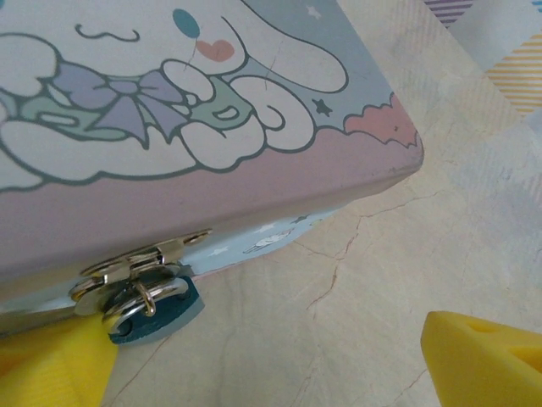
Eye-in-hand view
Tell me how to nudge the arm so it's aiming right at the tin located at 254,127.
Left 0.1 inches, then up 2.2 inches
depth from camera for the tin located at 254,127
Approximately 2.8 inches
